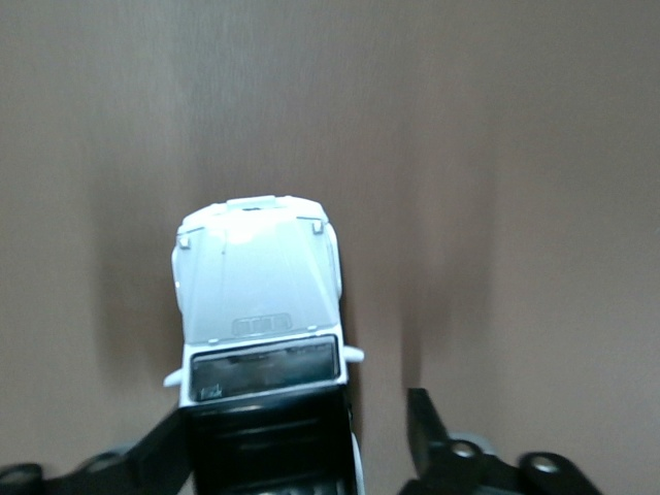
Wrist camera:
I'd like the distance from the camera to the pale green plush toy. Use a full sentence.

I don't see a pale green plush toy.

Range to the spot at (145, 222)? Use a full sentence.

The spot at (145, 222) has a depth from the camera of 0.139 m.

I want to know how far the white jeep toy is from the camera. Use a full sentence.

The distance between the lens and the white jeep toy is 0.124 m.

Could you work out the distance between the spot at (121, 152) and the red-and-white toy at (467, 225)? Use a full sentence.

I can't find the red-and-white toy in this picture.

